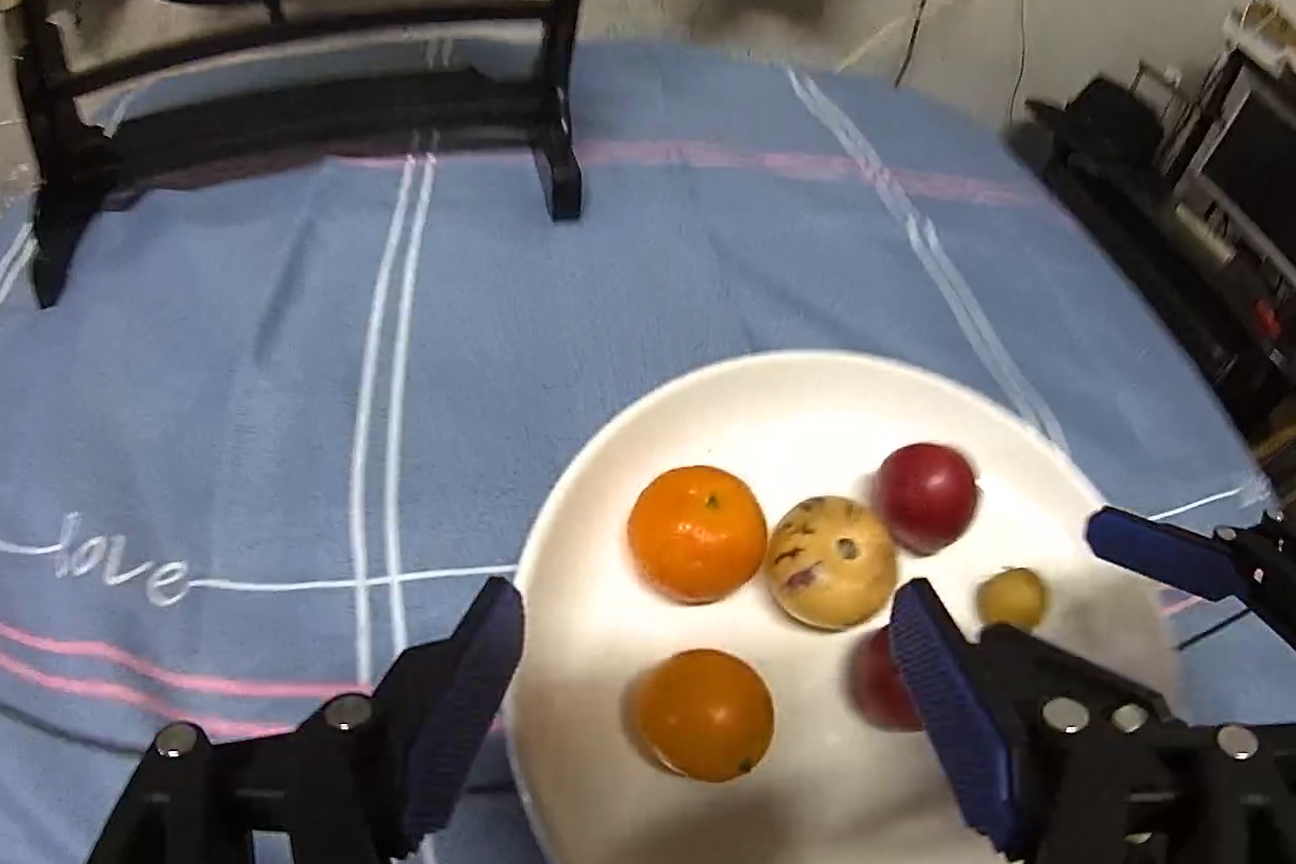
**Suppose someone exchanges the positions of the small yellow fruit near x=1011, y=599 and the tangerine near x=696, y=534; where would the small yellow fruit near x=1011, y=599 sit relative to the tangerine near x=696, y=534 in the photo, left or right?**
Left.

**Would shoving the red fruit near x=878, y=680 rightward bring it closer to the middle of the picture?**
No.

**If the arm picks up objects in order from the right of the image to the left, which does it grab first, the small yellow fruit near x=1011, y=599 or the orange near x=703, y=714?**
The small yellow fruit.

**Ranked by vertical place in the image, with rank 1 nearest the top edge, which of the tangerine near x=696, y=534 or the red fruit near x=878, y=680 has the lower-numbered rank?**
The tangerine.

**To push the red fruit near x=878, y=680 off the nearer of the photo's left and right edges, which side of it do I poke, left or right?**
Left.

